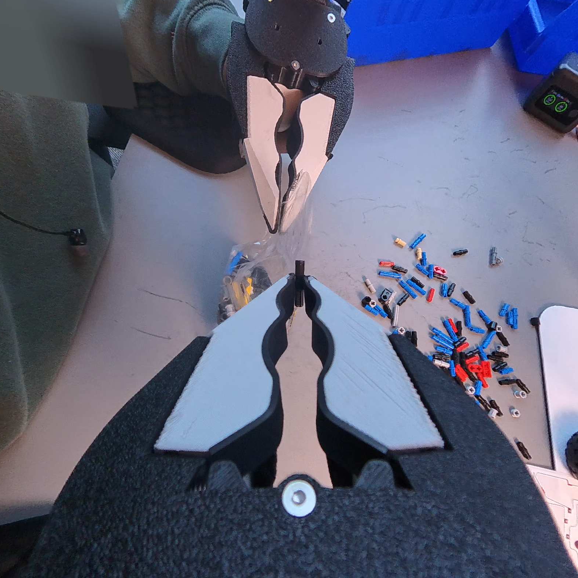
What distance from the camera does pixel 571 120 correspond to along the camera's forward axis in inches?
15.77

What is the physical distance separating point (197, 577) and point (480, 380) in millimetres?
324

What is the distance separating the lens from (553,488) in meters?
0.253

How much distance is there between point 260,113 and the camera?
21.4 cm

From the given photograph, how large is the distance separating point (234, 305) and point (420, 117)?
1.195 ft

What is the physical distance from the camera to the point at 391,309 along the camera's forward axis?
12.05 inches

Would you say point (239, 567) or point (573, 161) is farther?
point (573, 161)

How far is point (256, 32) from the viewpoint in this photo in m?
0.209

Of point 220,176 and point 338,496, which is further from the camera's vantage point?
point 220,176

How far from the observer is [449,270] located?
32.9 cm

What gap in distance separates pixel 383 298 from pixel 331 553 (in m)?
0.282

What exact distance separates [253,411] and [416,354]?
51 mm

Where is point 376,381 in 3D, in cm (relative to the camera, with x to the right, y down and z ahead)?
(2.4, 2.5, 7.7)

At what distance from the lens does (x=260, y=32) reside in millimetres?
210

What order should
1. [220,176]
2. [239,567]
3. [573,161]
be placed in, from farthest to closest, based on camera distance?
[573,161] > [220,176] > [239,567]

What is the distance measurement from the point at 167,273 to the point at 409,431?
0.280 meters

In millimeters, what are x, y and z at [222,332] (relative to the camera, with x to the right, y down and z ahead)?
(-22, 15, 97)

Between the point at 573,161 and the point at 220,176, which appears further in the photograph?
the point at 573,161

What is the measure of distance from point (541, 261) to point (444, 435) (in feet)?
1.297

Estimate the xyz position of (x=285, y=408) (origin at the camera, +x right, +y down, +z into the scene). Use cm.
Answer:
(-0.3, 11.1, 26.3)

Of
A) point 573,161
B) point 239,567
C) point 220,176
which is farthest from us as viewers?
point 573,161

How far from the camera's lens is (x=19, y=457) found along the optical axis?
23.3cm

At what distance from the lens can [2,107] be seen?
20.5 cm
